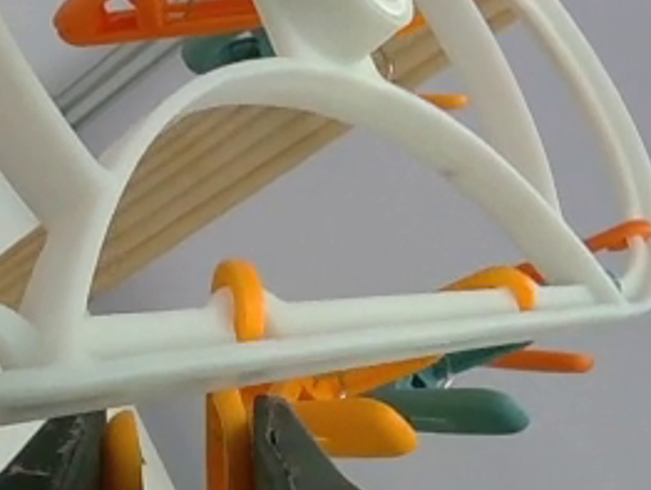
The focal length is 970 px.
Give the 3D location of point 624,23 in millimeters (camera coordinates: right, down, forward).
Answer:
(224, -167, 791)

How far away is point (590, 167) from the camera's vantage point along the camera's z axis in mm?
799

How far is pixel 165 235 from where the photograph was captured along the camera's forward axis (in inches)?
18.25

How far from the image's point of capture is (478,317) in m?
0.18

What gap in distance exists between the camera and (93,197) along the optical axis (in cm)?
11.1

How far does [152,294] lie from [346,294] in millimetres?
202

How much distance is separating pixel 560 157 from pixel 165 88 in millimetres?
380

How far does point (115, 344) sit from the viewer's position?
11.1 cm

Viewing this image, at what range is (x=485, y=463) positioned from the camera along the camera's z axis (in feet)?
2.76

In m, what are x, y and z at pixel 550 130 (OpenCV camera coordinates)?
(0.173, -0.089, 0.807)

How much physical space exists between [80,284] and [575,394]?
2.460ft

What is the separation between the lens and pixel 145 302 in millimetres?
955

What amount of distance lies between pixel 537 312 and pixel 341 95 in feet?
0.20

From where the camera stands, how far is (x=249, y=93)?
0.489 feet

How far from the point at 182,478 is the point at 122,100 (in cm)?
37.7

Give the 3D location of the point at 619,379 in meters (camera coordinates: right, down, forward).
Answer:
(0.227, 0.106, 0.801)

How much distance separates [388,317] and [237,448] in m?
0.04

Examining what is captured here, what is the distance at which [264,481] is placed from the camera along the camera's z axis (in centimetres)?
11.1
